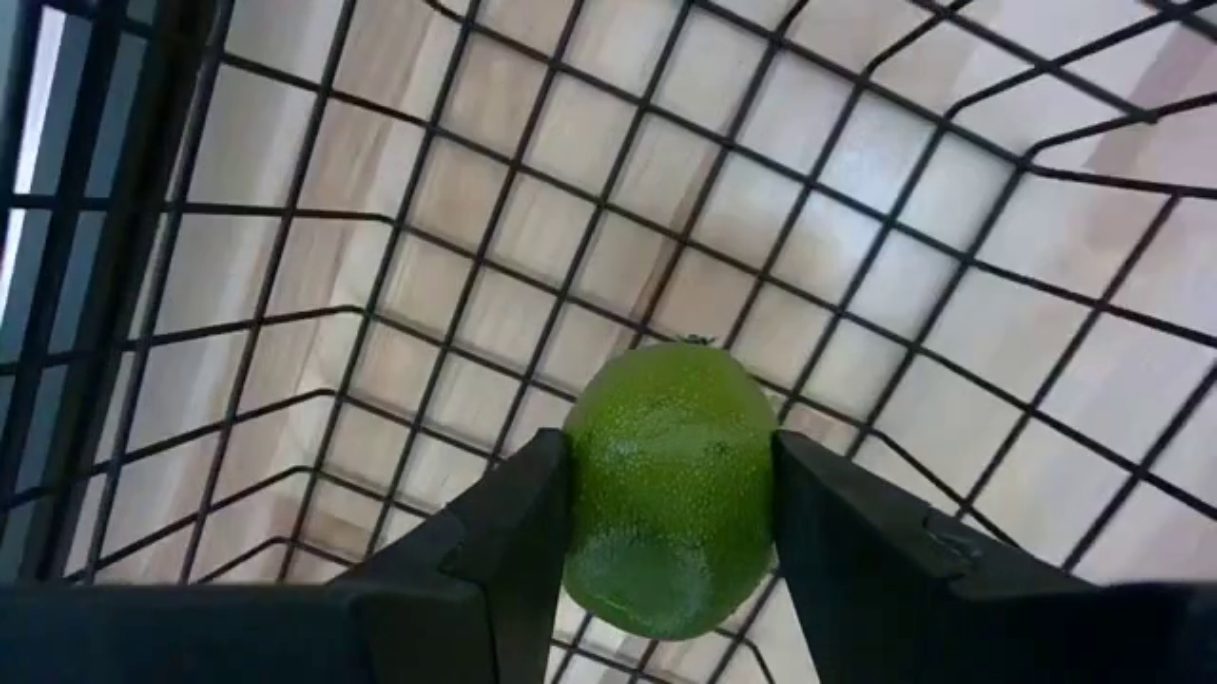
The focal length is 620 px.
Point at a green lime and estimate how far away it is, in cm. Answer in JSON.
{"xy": [670, 483], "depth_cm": 9.6}
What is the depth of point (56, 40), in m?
0.149
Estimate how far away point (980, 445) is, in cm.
19.0
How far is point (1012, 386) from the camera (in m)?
0.185
